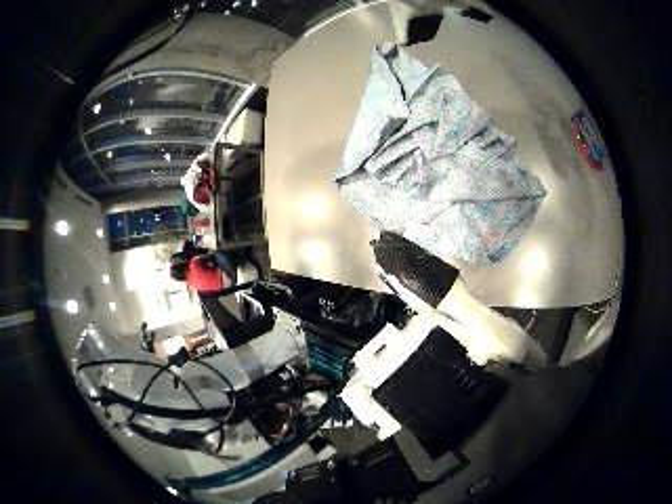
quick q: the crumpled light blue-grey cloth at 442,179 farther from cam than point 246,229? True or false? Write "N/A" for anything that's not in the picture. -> false
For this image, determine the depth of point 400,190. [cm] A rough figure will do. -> 25 centimetres
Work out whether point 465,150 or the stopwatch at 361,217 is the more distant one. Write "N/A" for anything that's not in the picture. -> N/A
